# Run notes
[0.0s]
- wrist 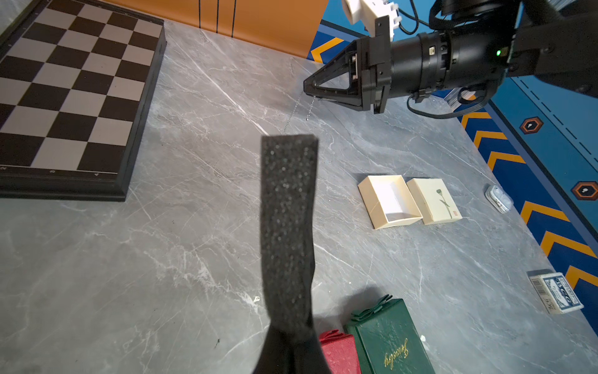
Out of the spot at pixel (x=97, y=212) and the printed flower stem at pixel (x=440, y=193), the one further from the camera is the printed flower stem at pixel (x=440, y=193).
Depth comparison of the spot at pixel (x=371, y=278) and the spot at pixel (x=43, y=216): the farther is the spot at pixel (x=371, y=278).
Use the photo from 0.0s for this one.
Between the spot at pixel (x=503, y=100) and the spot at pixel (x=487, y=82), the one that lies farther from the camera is the spot at pixel (x=503, y=100).
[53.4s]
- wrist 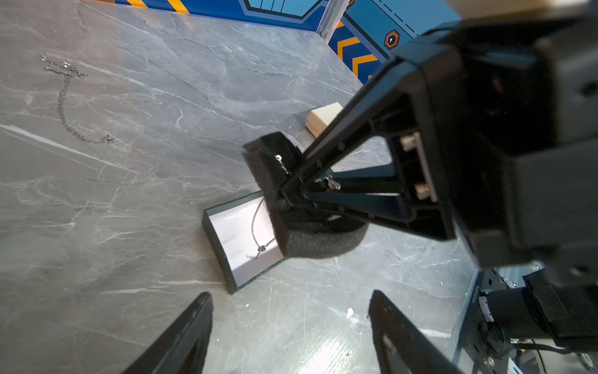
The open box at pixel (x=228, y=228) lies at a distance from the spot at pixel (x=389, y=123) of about 21.7cm.
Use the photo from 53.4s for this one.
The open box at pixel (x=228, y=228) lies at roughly 24.8cm from the camera.
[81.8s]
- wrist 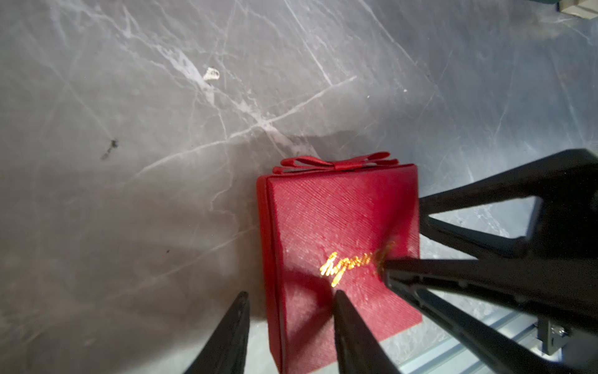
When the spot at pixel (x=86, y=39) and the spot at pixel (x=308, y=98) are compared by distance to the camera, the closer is the spot at pixel (x=86, y=39).
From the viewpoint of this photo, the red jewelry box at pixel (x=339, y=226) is 9.6cm away.
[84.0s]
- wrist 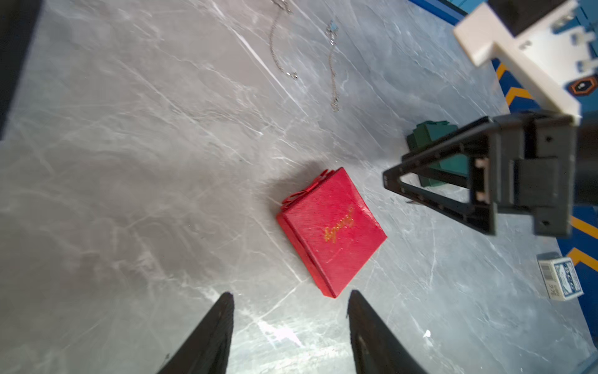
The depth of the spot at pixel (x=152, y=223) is 17.2cm.
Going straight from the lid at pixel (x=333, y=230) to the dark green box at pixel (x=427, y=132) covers 22.2cm.
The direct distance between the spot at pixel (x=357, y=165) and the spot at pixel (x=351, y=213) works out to 8.9cm.
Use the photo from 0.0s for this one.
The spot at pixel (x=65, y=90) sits 25.3cm from the camera.
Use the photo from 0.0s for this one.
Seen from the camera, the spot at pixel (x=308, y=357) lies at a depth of 6.0cm.
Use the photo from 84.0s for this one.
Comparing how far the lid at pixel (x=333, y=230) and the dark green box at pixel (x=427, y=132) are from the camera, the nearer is the lid.
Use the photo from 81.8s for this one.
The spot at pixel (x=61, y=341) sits 8.8cm from the camera.
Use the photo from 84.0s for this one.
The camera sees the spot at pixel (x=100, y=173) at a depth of 16.6cm.
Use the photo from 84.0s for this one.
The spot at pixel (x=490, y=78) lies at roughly 54.5cm from the camera.
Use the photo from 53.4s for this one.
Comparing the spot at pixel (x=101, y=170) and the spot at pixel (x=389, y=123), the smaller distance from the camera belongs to the spot at pixel (x=389, y=123).
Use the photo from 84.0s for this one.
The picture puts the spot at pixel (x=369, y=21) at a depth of 38.3cm.
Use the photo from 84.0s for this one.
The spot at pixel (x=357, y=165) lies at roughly 28.0cm from the camera.
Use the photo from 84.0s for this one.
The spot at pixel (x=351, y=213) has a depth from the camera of 21.1cm.
